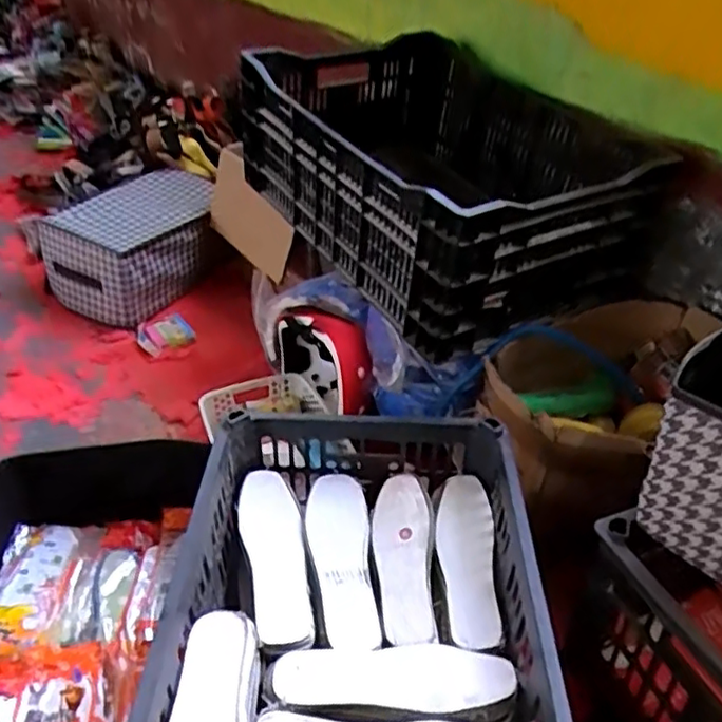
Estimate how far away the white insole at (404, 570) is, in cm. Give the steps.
Edge pixels: (398, 473), (407, 645)
True size: about 19.4 cm
Size in the image = sqrt((407 - 398)^2 + (645 - 473)^2) = 172 px
Focal length: about 690 px
Distance from the camera = focal length * true size / size in the image = 690 * 19.4 / 172 = 77.8 cm
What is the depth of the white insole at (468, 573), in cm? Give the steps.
Edge pixels: (459, 474), (473, 650)
True size: about 20.1 cm
Size in the image = sqrt((473 - 459)^2 + (650 - 474)^2) = 177 px
Distance from the camera = focal length * true size / size in the image = 690 * 20.1 / 177 = 78.4 cm
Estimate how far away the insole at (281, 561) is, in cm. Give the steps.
Edge pixels: (262, 469), (284, 651)
True size: about 20.6 cm
Size in the image = sqrt((284 - 262)^2 + (651 - 469)^2) = 183 px
Distance from the camera = focal length * true size / size in the image = 690 * 20.6 / 183 = 77.7 cm
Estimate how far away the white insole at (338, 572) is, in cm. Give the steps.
Edge pixels: (331, 474), (351, 648)
True size: about 19.8 cm
Size in the image = sqrt((351 - 331)^2 + (648 - 474)^2) = 175 px
Distance from the camera = focal length * true size / size in the image = 690 * 19.8 / 175 = 78.1 cm
